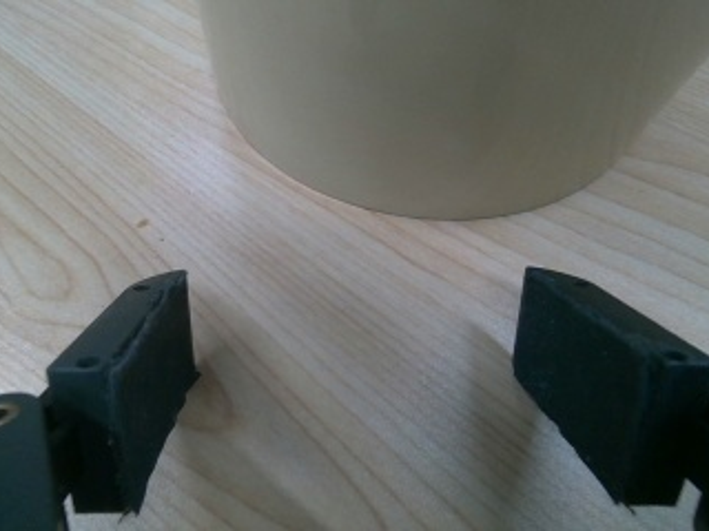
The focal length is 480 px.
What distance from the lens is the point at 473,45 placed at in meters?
0.08

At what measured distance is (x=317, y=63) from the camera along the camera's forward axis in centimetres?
9.4

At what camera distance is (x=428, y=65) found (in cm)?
8.7

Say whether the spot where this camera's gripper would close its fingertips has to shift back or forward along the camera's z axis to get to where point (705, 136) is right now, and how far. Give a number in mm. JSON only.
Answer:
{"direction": "forward", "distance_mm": 35}

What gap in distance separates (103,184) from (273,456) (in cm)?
8.4

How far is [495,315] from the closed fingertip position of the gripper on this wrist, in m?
0.03

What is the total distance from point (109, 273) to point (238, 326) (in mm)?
35

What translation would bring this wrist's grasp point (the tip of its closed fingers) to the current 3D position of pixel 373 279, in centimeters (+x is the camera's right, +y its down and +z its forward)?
(0.5, -0.3, 0.3)

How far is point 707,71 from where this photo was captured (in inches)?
6.41

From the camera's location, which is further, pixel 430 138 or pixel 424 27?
pixel 430 138

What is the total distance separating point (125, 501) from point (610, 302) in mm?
74

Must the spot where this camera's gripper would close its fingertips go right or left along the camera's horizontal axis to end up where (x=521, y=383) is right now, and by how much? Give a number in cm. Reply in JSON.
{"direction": "right", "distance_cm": 3.6}

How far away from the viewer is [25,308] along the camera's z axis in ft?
0.34

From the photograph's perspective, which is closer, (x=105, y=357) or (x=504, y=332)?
(x=105, y=357)

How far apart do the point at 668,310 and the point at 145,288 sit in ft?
0.38

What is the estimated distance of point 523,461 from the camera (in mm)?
98

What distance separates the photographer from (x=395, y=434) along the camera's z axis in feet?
0.32

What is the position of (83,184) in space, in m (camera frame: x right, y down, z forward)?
(-0.073, -0.022, 0.123)

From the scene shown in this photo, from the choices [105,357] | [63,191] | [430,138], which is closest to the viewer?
[105,357]

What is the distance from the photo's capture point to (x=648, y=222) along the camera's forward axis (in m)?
0.13

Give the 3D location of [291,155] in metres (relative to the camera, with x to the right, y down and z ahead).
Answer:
(-0.016, -0.028, 0.122)

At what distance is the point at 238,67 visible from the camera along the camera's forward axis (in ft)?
0.37

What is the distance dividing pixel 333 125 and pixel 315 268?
34 millimetres

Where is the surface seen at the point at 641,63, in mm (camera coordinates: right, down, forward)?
(53, -38, 94)

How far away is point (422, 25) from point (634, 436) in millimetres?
68

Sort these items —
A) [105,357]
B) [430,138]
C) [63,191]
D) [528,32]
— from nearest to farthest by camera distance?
[105,357], [528,32], [430,138], [63,191]
